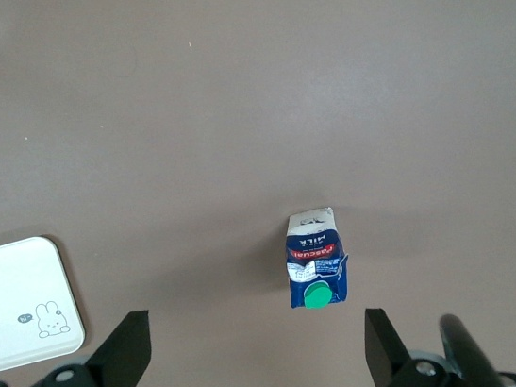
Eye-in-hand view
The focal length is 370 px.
What width must the gripper clear to close on the green cap located at (318, 294)? (in m) A rough figure will do. Format: JSON
Answer:
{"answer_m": 0.03}
